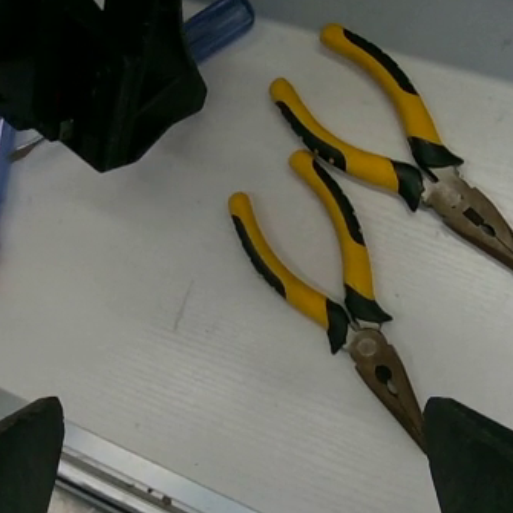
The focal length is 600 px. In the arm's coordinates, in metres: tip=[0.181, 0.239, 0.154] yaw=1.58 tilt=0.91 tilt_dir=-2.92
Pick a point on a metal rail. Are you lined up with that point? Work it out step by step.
Metal rail: at (210, 509)
Where the gripper would land, going straight down: (329, 379)
Offset right in the picture ≈ -0.065 m
Offset up in the picture ≈ -0.070 m
Picture right, in the arm's axes = (cos(yaw), sin(yaw)) = (cos(1.58), sin(1.58)) = (-0.009, 1.000)
Picture up, in the arm's axes = (-sin(yaw), cos(yaw)) = (-1.000, -0.009)
Move = offset right * picture right + offset up * picture up = -0.065 * (-0.009, 1.000) + (-0.070) * (-1.000, -0.009) = (0.071, -0.064) m
Goal = tip + move = (0.181, 0.239) + (0.071, -0.064) = (0.252, 0.175) m
Length of the move = sqrt(0.071^2 + (-0.064)^2) = 0.096 m
Lined up (within 0.02 m)? 0.096 >= 0.02, so no
